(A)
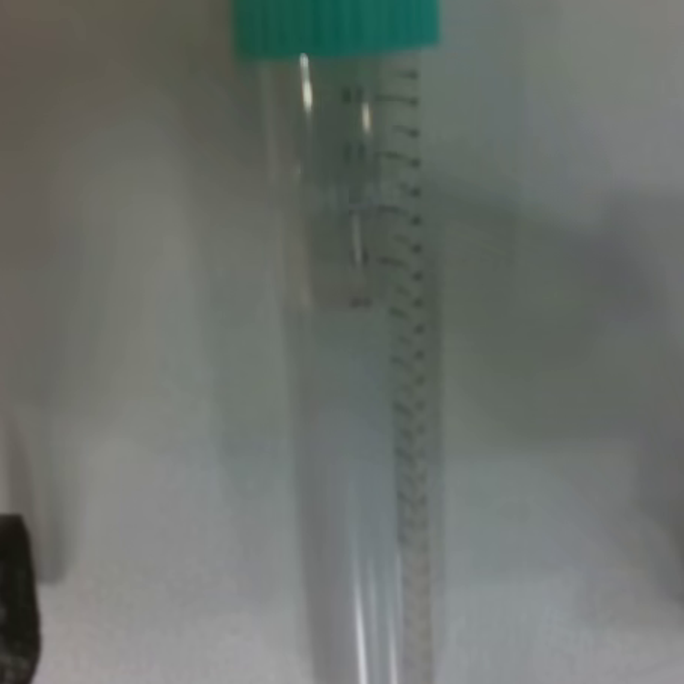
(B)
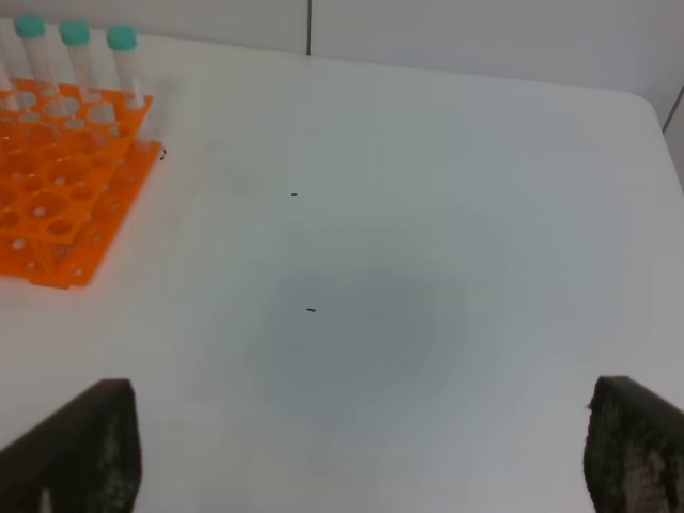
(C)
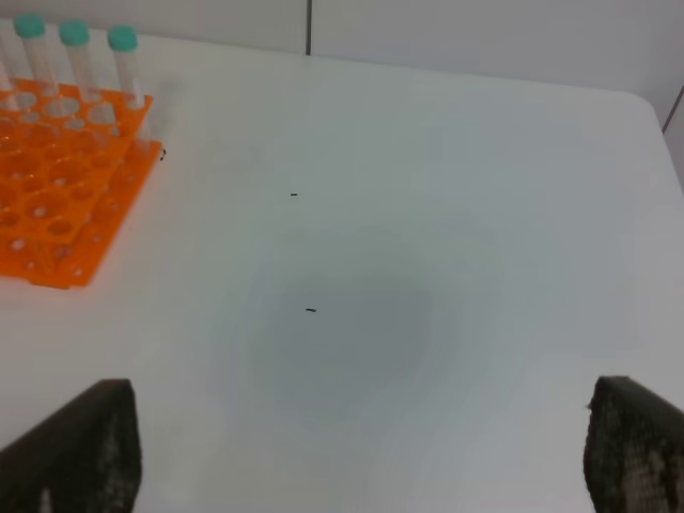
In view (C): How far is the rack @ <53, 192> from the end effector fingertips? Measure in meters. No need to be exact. Approximately 0.41 m
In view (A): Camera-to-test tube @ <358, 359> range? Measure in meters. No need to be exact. Approximately 0.13 m
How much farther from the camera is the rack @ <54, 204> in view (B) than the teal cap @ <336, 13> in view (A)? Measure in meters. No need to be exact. 0.36 m
